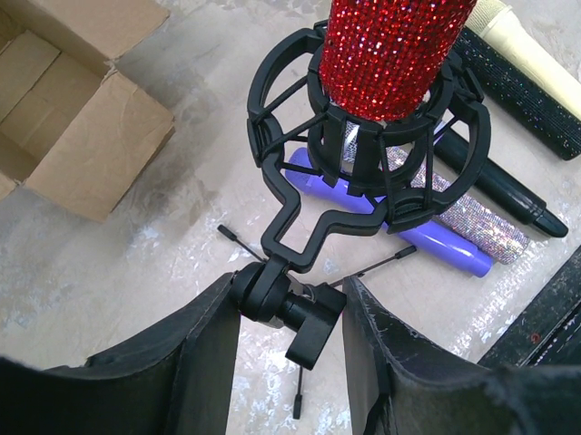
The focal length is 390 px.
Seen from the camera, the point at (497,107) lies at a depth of 43.6 cm.
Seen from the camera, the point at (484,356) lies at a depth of 39.6 cm.
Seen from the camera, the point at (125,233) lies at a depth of 45.3 cm.
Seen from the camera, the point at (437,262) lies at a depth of 41.5 cm.
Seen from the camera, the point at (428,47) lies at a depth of 10.1 cm.
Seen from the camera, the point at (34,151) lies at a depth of 47.6 cm.
